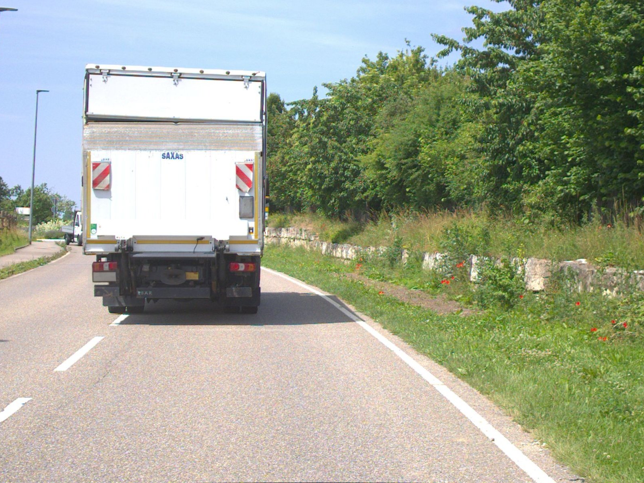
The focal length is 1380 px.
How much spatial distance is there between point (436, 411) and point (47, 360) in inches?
202

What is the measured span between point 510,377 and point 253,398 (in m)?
2.48

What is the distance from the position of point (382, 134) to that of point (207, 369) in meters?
39.2

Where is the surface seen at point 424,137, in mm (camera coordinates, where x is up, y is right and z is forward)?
(3155, 3117, 41936)

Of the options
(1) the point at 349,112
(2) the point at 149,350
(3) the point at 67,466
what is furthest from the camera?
(1) the point at 349,112

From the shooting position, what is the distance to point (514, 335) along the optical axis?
57.8 ft

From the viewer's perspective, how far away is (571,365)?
14.4 meters

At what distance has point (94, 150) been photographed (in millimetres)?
18838

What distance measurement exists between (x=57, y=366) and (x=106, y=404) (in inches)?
110

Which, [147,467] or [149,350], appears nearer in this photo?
[147,467]

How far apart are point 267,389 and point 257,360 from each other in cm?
249

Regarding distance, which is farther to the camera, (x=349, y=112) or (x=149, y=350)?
(x=349, y=112)

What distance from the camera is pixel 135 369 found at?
1366cm

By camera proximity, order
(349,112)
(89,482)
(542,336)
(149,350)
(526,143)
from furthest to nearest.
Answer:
1. (349,112)
2. (526,143)
3. (542,336)
4. (149,350)
5. (89,482)

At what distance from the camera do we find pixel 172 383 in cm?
1260

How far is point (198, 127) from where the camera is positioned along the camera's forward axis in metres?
18.8

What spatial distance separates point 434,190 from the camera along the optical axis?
4410 cm

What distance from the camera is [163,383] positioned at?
12574 millimetres

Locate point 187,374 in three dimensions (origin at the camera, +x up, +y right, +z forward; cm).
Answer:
(-129, -131, 1341)

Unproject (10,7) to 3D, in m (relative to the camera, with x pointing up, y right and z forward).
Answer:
(7.56, -10.14, 44.70)

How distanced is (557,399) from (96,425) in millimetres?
3705

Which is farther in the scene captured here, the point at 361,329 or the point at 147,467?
the point at 361,329

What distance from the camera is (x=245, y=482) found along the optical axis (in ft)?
26.4
